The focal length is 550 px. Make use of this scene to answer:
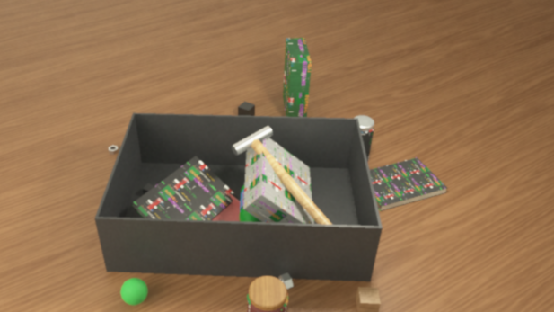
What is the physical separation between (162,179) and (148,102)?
40.3 centimetres

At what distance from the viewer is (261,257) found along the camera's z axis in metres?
1.206

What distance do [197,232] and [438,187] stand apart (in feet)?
2.258

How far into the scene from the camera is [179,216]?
4.351 feet

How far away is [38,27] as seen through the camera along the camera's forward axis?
2.220m

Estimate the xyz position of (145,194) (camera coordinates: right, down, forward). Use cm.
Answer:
(-32.0, 9.5, 132.2)

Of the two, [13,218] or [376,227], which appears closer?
[376,227]

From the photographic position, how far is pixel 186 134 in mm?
1484

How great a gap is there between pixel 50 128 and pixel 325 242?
38.68 inches

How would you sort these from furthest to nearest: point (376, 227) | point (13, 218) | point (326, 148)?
point (326, 148), point (13, 218), point (376, 227)

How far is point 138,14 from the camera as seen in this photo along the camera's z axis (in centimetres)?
234.3

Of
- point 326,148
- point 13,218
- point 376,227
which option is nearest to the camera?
point 376,227

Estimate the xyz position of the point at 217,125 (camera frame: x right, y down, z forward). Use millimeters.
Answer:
(-160, -82, 1467)

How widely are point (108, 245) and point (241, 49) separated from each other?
114.1 centimetres

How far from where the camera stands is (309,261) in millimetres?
1213

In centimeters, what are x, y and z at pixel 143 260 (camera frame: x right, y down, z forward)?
(-29.9, 23.3, 121.3)

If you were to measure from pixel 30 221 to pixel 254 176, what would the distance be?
582 millimetres

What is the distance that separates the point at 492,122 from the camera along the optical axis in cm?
177.5

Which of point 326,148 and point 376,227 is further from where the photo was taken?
point 326,148

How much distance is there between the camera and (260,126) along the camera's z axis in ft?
4.823

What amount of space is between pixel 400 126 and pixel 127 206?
87.6cm

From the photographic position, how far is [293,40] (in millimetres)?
1710
